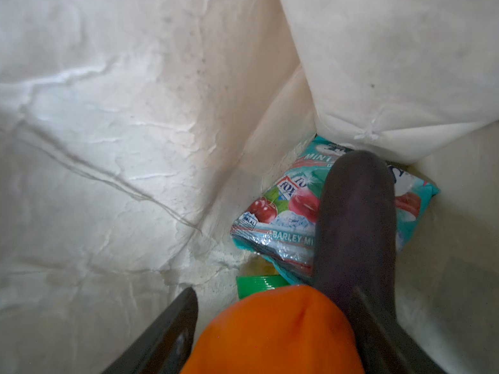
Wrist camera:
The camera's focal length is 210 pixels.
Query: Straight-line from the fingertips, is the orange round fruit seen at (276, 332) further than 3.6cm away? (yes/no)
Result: No.
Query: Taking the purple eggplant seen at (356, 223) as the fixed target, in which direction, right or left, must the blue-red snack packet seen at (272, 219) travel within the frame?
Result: Right.
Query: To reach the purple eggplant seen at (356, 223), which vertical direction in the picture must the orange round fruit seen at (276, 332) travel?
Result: Up.
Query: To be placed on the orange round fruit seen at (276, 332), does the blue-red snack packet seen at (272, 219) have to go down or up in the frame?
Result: Down.
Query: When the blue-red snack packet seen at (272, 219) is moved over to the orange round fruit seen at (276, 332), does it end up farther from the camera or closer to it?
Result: Closer.
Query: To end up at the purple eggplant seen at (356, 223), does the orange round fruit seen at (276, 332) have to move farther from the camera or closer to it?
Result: Farther.
